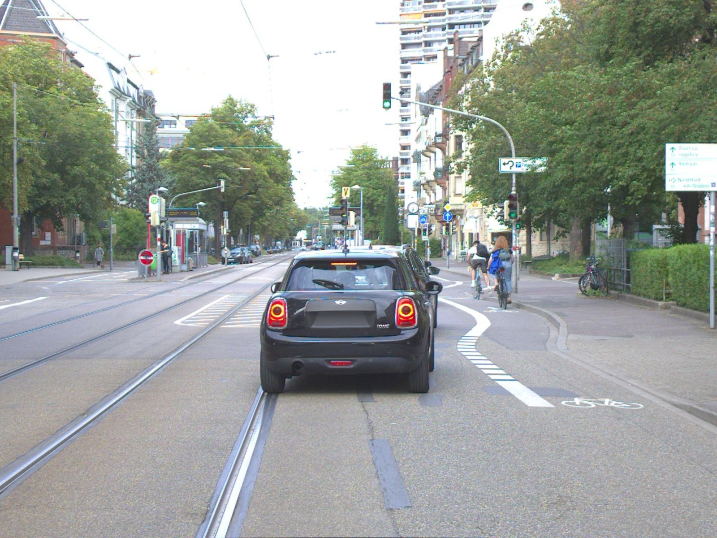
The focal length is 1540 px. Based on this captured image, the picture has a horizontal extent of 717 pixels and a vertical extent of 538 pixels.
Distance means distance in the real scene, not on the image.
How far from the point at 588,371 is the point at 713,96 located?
47.3ft

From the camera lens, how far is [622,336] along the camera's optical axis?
2486 centimetres

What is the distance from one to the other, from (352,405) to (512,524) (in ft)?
20.1

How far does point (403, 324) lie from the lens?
14753mm

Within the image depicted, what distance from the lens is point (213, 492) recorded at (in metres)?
9.39

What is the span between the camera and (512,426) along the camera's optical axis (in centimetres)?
1301

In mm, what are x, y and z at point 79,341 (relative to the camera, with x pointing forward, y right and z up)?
(23989, -4360, -1128)

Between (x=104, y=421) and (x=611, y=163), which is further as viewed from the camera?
(x=611, y=163)

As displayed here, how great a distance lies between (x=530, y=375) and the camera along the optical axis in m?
18.0

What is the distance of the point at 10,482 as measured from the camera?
978cm

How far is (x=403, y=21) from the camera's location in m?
48.3

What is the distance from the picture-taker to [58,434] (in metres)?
12.2

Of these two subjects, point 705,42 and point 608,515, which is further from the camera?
point 705,42

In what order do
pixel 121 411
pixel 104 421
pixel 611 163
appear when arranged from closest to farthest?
pixel 104 421 → pixel 121 411 → pixel 611 163

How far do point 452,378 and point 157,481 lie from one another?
7.83 metres

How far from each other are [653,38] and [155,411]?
23211mm

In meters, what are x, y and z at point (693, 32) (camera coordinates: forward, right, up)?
(35.01, 7.64, 5.34)

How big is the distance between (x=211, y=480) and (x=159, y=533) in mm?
1729

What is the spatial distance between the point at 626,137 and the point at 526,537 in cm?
2547

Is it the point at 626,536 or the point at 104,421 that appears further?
the point at 104,421

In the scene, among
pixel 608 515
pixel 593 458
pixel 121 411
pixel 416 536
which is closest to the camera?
pixel 416 536

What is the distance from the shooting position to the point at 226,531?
328 inches

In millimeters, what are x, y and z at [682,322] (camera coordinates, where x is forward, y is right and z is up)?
(26737, 5635, -925)
